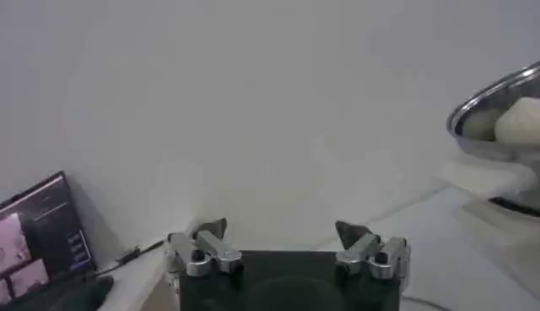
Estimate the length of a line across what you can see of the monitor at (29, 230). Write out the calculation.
Physical size ≈ 23.5 cm
Edge pixels: (17, 194), (47, 283)
Size in pixels = √((47 - 17)² + (283 - 194)²) = 94 px
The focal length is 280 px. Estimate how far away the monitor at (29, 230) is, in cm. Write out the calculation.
Depth = focal length × physical size / size in pixels = 280 × 23.5 / 94 = 70.0 cm
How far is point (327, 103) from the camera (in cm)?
60.3
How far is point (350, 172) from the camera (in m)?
0.634
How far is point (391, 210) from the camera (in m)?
0.643
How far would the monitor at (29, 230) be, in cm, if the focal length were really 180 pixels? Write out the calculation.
Depth = focal length × physical size / size in pixels = 180 × 23.5 / 94 = 45.0 cm
